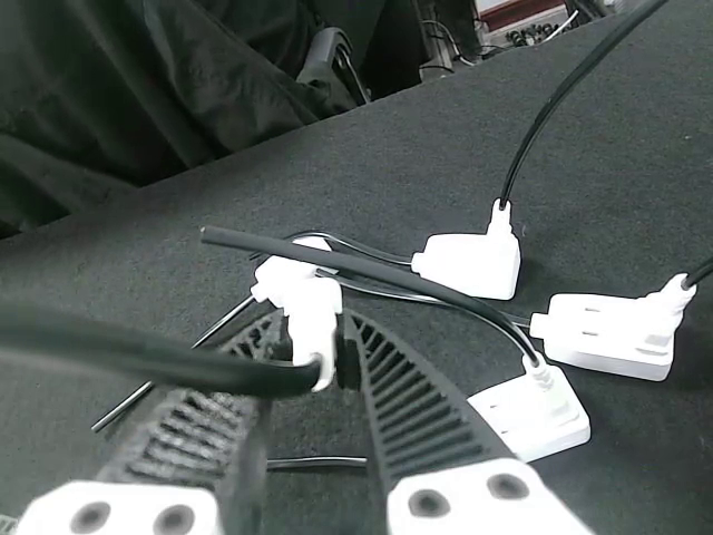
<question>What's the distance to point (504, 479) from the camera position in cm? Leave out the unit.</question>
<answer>8.1</answer>
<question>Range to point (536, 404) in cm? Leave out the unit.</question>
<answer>20.2</answer>
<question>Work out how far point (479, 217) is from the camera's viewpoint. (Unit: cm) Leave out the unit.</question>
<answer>29.8</answer>
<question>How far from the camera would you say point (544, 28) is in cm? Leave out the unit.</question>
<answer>126.3</answer>
